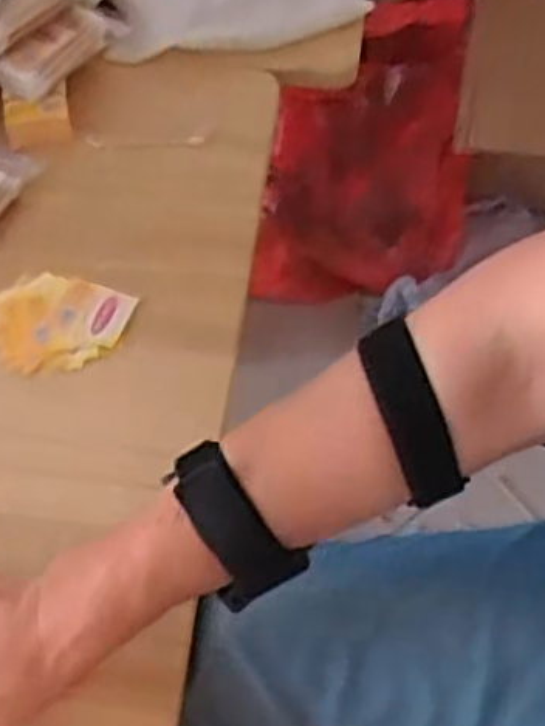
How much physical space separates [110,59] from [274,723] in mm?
451

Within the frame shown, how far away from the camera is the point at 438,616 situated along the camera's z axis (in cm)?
43.3

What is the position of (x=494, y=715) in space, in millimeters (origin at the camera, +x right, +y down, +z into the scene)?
(104, 163, 413)

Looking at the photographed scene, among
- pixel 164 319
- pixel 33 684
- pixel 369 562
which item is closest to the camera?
pixel 33 684

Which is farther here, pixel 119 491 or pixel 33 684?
pixel 119 491

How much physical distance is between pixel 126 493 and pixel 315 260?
0.81 meters

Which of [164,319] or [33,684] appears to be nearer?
[33,684]

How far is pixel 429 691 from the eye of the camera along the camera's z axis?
1.390ft

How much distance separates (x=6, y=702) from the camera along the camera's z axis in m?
0.35

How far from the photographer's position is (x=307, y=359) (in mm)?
1200

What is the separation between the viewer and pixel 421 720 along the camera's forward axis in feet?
1.39

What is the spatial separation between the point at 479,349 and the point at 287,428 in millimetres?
74

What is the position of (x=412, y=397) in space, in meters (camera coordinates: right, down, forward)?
(0.051, 0.013, 0.343)

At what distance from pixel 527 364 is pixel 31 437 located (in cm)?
29.1

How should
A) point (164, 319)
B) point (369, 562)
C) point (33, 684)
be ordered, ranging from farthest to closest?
point (164, 319) > point (369, 562) > point (33, 684)

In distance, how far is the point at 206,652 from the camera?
0.44 m

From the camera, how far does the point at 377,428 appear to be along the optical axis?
343 millimetres

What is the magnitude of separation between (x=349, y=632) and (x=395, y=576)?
37 millimetres

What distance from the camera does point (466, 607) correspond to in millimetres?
433

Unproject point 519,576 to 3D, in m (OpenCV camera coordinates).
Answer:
(0.120, 0.104, 0.444)

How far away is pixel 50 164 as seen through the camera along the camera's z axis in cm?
60.8

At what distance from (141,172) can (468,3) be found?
1.797ft
